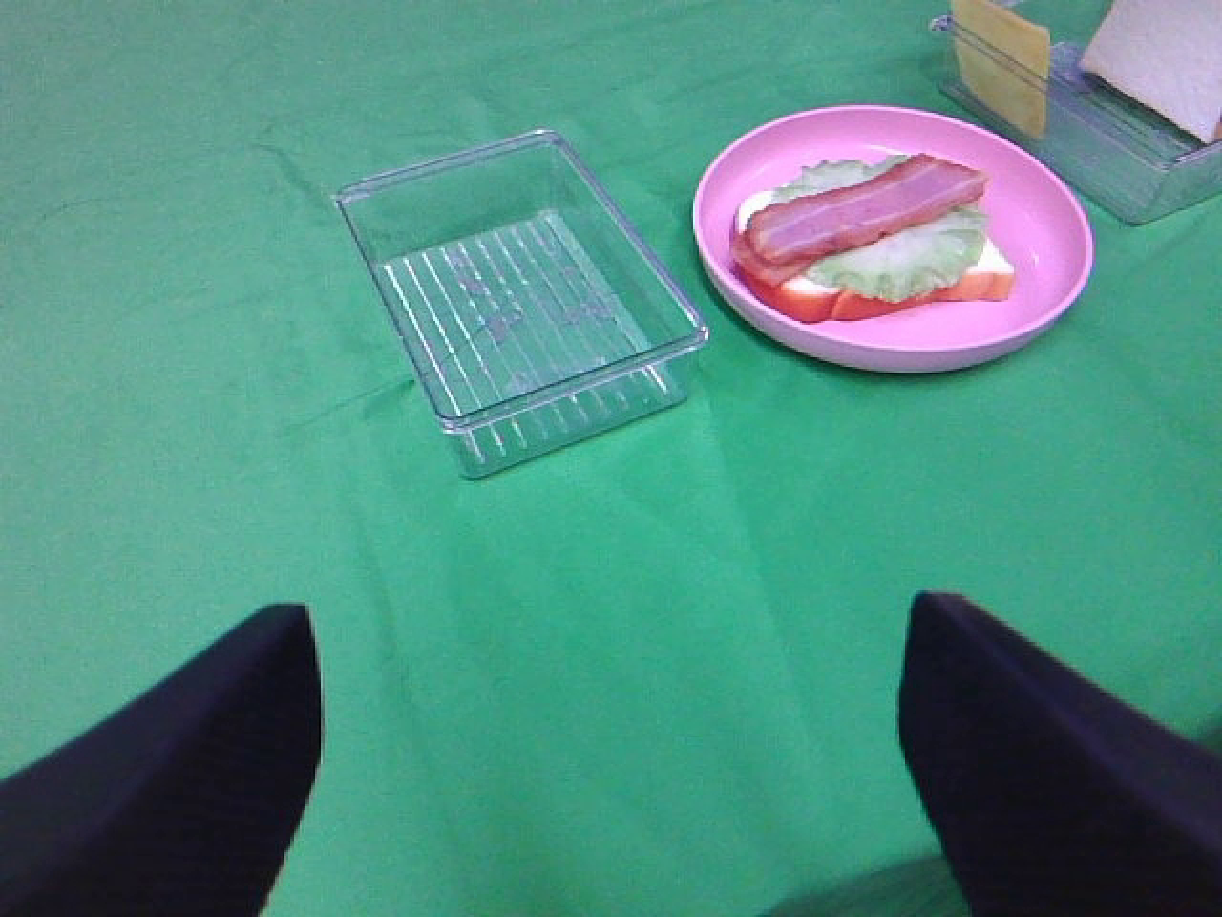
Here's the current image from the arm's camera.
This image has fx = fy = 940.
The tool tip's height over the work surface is 0.244 metres.
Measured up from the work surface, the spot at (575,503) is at 0.000 metres.
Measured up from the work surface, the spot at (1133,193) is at 0.016 metres.
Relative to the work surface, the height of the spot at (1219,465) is 0.000 metres.
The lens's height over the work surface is 0.356 metres.
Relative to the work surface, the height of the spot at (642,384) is 0.018 metres.
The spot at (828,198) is 0.034 metres above the work surface.
